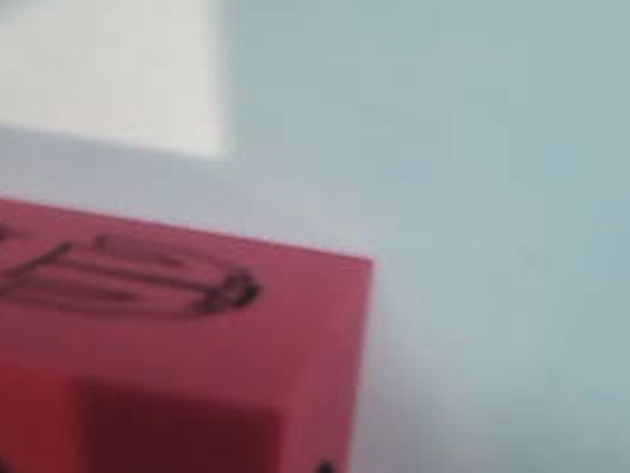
<question>camera to the spot at pixel [268, 263] distance pls</question>
<answer>From where the picture was taken, the spot at pixel [268, 263] is about 12.4 centimetres away.</answer>
<question>From the camera, how far is the spot at pixel [85, 85]?</question>
<answer>The spot at pixel [85, 85] sits 13.0 centimetres from the camera.</answer>
<question>From where this photo was taken, how far away is the spot at pixel [235, 270]?</question>
<answer>The estimated depth of the spot at pixel [235, 270] from the camera is 11.9 centimetres.</answer>
<question>Find the real distance, not the image one, between the spot at pixel [235, 270] and the spot at pixel [85, 85].</question>
<answer>A straight line from the spot at pixel [235, 270] to the spot at pixel [85, 85] would be 3.0 centimetres long.</answer>
<question>Estimate the distance between the camera and the spot at pixel [293, 247].</question>
<answer>The distance between the lens and the spot at pixel [293, 247] is 13.1 centimetres.</answer>
